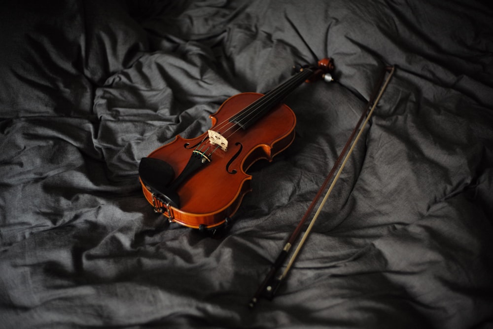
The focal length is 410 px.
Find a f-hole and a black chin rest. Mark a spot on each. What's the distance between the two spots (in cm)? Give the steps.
F-hole: pixel (234, 159), depth: about 98.3 cm
Black chin rest: pixel (158, 179), depth: about 89.5 cm
Gap in the image plane: about 16.8 cm
Depth gap = 98.3 - 89.5 = 8.8 cm
Straight-line distance = sqrt(gap in the image plane^2 + depth gap^2) = sqrt(16.8^2 + 8.8^2) = 19.0 cm
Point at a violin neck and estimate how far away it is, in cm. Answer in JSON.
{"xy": [269, 99], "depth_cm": 112.2}
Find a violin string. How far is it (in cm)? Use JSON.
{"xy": [258, 105], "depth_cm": 109.8}
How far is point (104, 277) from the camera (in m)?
0.846
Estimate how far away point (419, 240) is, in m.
0.866
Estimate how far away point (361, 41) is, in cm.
129.8
